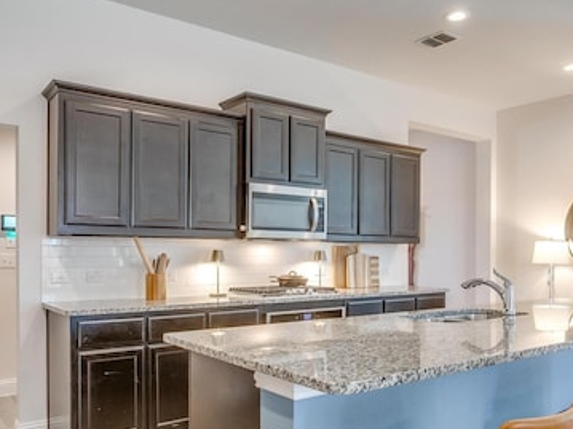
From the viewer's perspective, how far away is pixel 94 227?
351cm

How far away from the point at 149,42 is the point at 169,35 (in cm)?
18

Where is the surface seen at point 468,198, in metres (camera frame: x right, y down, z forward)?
(2.35, -0.20, 7.11)

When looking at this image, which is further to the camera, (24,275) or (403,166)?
(403,166)

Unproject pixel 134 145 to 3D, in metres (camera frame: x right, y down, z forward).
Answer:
(-0.97, -0.43, 3.65)

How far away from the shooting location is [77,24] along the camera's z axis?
3.85m

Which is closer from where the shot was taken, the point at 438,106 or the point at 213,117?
the point at 213,117

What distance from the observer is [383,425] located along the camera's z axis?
178cm

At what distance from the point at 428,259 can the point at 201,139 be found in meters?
3.78

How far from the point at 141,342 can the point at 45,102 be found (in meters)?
1.67

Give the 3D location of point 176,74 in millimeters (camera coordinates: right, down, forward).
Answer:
(-815, -1036, 4250)

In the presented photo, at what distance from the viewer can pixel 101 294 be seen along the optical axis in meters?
3.83

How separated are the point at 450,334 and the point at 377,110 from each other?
3.72 meters

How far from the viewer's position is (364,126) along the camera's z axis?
5.35m

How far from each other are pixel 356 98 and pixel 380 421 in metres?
3.99

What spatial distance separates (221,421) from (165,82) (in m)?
2.91

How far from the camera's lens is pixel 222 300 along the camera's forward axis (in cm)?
374

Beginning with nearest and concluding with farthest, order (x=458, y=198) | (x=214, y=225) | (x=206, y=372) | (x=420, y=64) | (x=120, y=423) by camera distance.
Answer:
(x=206, y=372), (x=120, y=423), (x=214, y=225), (x=420, y=64), (x=458, y=198)

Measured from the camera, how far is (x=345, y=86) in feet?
17.2

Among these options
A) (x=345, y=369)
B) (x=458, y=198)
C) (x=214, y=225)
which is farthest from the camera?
(x=458, y=198)

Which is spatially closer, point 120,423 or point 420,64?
point 120,423

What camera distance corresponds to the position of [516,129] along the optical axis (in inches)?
249

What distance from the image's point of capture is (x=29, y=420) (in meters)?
3.50
